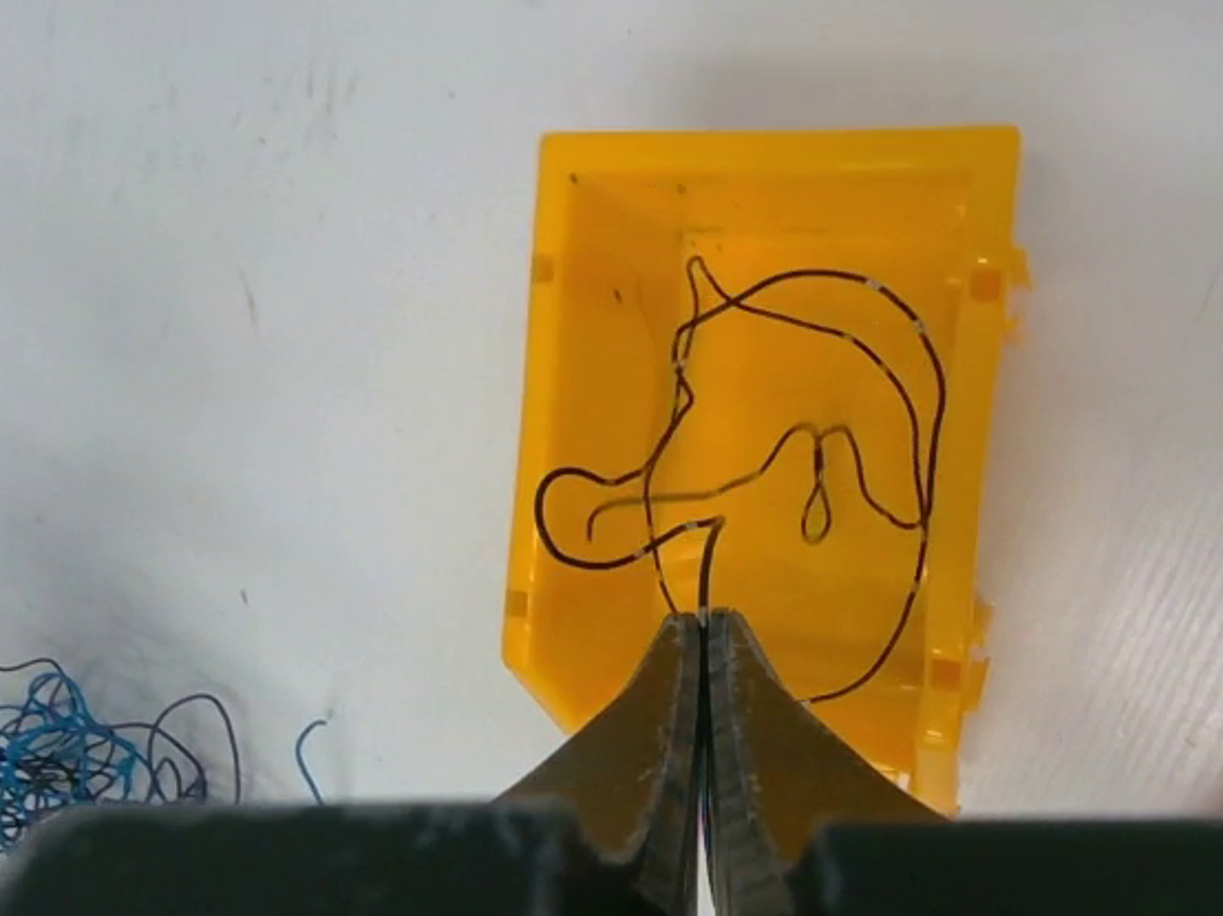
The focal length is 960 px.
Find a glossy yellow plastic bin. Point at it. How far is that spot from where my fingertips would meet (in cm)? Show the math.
Where the fingertips would meet: at (705, 628), depth ~ 14.9 cm
Glossy yellow plastic bin: at (806, 482), depth ~ 30.4 cm
Ahead = object depth - fingertip depth = 30.4 - 14.9 = 15.5 cm
Right of the fingertips ~ 3.1 cm
Down from the fingertips ~ -2.8 cm
Straight-line distance = sqrt(ahead**2 + right**2 + down**2) = sqrt(15.5**2 + 3.1**2 + (-2.8)**2) = 16.1 cm
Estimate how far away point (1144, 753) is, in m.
0.28
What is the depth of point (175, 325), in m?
0.39
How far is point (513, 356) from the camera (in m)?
0.34
